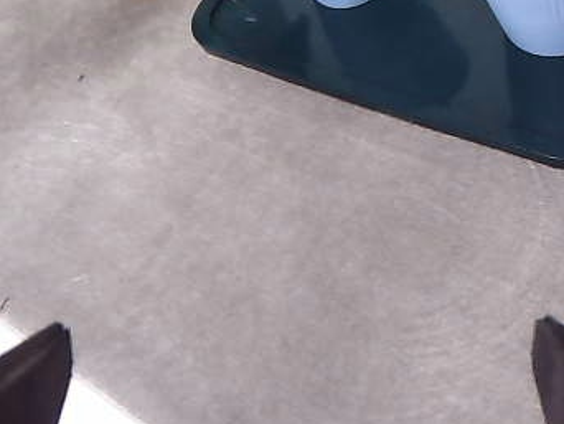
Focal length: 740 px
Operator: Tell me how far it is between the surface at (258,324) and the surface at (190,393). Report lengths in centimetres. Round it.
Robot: 5 centimeters
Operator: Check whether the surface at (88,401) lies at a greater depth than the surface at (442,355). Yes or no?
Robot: yes
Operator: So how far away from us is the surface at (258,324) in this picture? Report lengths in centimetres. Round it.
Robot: 36 centimeters
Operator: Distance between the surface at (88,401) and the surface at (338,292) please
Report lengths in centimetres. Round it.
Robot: 14 centimeters
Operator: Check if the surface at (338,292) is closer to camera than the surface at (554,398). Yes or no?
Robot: no
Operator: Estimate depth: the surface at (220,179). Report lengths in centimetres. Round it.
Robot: 41 centimeters
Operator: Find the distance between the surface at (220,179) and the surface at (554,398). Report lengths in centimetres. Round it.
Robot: 31 centimeters
